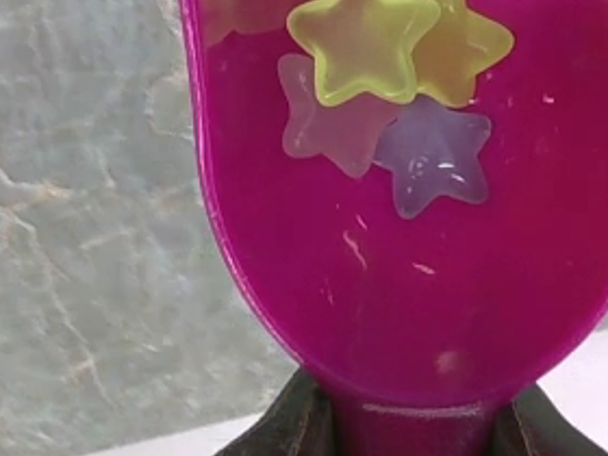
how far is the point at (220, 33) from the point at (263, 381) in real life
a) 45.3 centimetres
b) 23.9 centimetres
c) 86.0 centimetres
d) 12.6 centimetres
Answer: a
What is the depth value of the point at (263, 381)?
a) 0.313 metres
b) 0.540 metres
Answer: b
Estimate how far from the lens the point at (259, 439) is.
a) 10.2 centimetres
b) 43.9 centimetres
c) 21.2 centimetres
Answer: a
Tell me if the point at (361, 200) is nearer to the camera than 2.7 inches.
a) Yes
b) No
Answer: b
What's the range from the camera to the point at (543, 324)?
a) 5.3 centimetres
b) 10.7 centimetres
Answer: b
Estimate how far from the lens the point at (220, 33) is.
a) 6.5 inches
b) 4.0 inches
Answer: b
